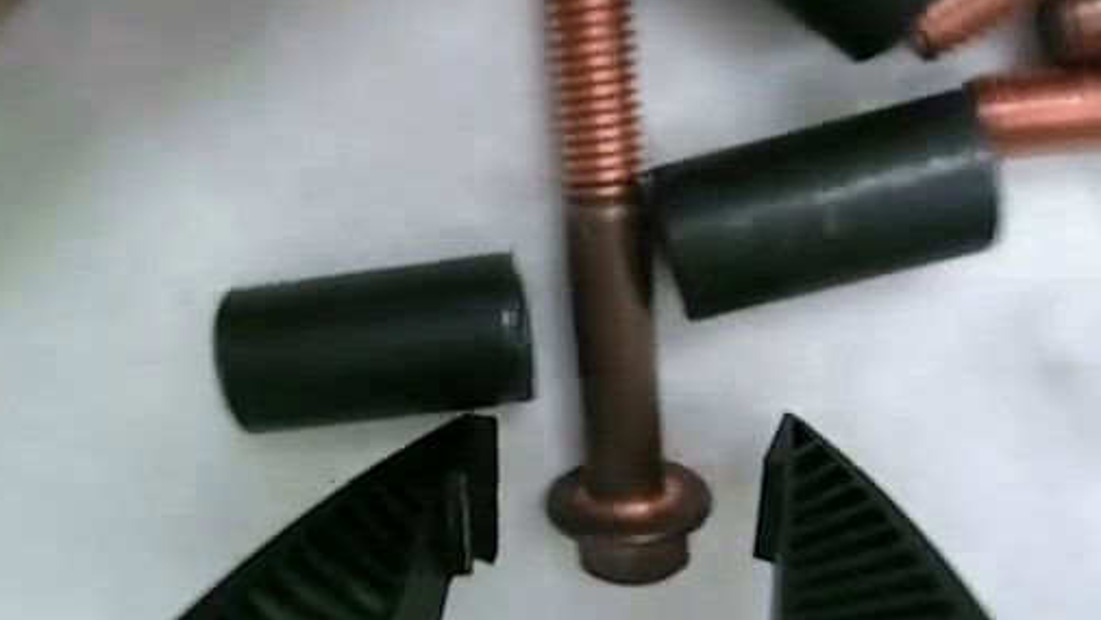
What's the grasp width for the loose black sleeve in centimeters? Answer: 1.8
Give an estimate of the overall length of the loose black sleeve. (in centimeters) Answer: 3.8
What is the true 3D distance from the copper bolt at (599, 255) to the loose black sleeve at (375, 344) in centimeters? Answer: 2.8
